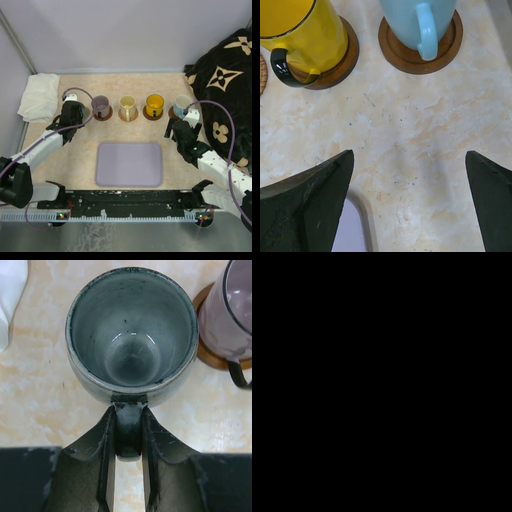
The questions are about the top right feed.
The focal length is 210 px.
Compute the lateral displacement of the yellow cup located at (x=299, y=26) from the center of the fingertips. Measure in inches.
left 3.9 in

Give the along-axis distance from the fingertip plane to the yellow cup located at (x=299, y=26). Measure in inches.
4.2 in

